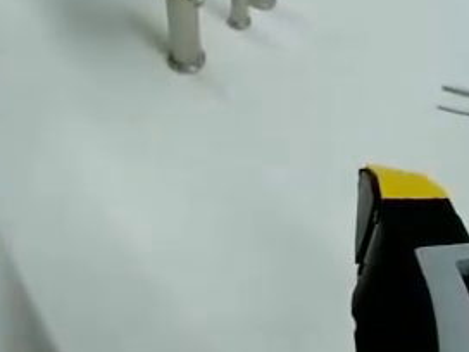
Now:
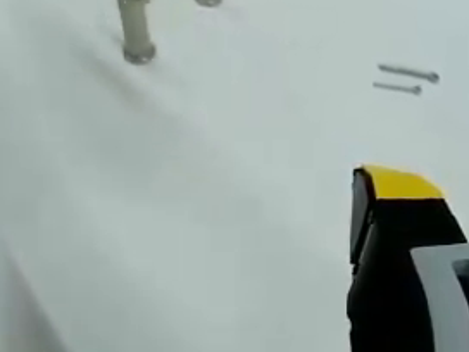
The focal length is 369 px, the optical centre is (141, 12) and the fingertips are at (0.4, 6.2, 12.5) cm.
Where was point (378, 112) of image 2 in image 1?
[440, 136]
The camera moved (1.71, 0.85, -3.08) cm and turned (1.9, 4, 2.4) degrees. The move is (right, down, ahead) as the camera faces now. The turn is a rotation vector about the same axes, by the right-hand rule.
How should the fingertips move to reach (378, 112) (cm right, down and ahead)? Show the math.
Match in image 1: (440, 136)
Lens distortion: too large to triangulate
Depth by eye ≈ 20.1 cm
Right of the camera ≈ 15.7 cm
Down from the camera ≈ 6.6 cm
From the fingertips = (right, down, depth) − fingertips = (15.7, 6.6, 20.1) − (0.4, 6.2, 12.5) = (15.3, 0.4, 7.6) cm
Would closing now pinch that exact spot? no
